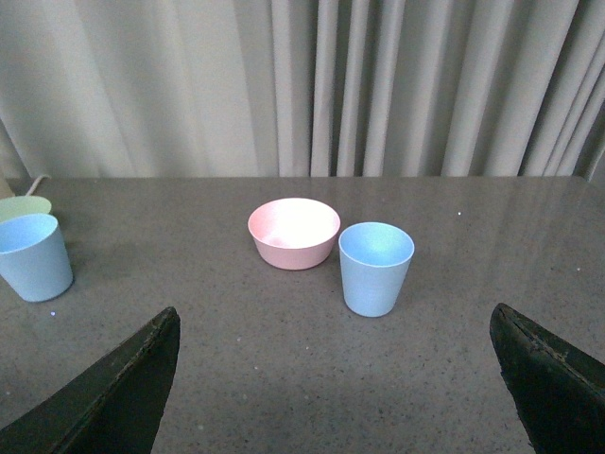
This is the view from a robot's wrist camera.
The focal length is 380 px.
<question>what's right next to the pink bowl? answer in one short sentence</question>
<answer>a light blue cup is right next to the pink bowl.</answer>
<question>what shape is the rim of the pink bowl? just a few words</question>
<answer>round, like a circle</answer>
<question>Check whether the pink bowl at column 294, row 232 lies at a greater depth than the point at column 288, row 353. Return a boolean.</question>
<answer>true</answer>
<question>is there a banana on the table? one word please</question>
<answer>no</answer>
